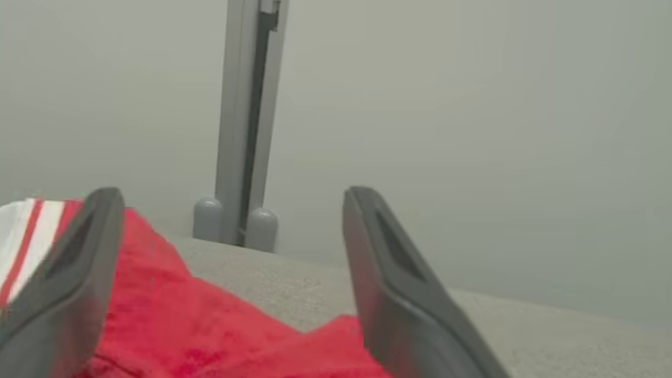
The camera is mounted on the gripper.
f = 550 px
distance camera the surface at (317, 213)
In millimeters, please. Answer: The camera is 683 millimeters from the surface at (317, 213).
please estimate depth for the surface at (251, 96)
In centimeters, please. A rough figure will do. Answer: The depth is 64 centimeters.
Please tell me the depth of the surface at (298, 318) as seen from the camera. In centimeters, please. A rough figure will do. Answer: Its depth is about 32 centimeters.
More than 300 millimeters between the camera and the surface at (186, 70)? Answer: yes
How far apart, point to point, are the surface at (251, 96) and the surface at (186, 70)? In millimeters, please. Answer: That's roughly 84 millimeters.
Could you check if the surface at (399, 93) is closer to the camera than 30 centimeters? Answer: no
